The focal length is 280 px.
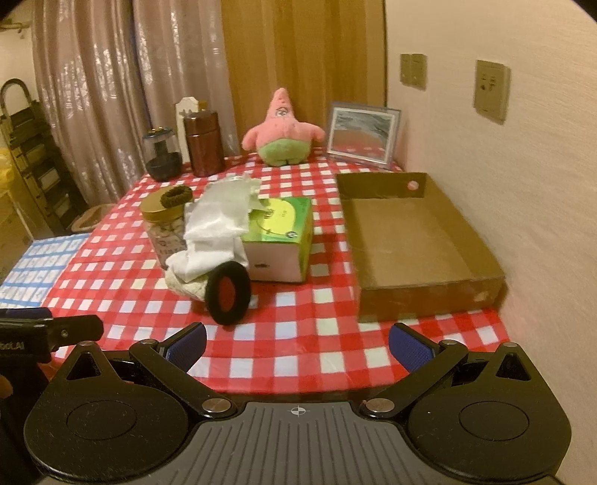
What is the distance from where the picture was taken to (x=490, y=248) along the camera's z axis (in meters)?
0.359

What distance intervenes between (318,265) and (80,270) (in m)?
0.521

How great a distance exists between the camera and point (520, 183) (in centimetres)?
26.9

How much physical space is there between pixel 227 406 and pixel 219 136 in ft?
2.727

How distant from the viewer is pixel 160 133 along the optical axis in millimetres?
720

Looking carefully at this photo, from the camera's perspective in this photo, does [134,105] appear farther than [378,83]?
Yes

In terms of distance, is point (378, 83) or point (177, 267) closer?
point (177, 267)

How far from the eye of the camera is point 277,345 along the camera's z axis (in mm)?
335

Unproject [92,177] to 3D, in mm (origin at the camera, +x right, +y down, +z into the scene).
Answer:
(-1689, -671, 1758)

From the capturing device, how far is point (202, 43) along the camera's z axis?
1.250 meters

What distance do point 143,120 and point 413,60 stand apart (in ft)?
5.613

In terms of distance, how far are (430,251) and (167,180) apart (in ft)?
2.529

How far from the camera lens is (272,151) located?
74.5 centimetres

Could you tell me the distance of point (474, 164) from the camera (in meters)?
0.377

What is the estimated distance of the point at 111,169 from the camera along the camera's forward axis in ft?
5.654

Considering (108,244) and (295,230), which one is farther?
(108,244)

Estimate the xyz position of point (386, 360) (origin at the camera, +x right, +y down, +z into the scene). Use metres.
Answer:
(0.105, 0.121, 0.304)
